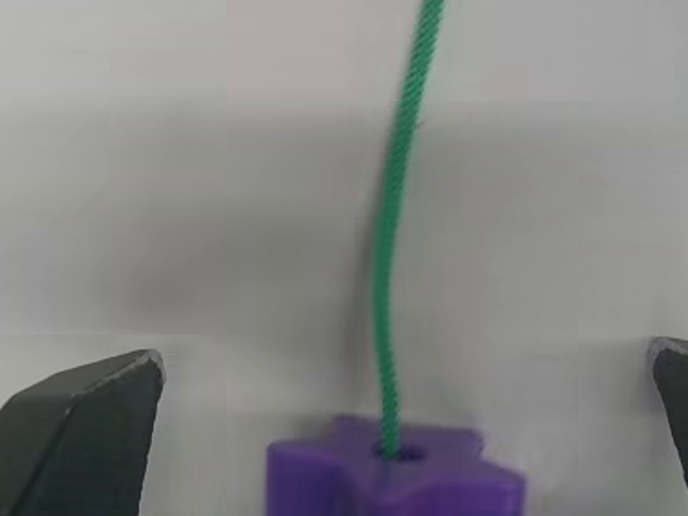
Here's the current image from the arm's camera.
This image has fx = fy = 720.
The distance between the camera and the point at 452,282 comes out to 104 mm.
The distance between the camera and the point at 246,216 comes out to 106 mm.
The distance between the camera and the point at 271,193 comes out to 106 mm.
The distance between the camera and the point at 105,399 comes out to 80 mm.
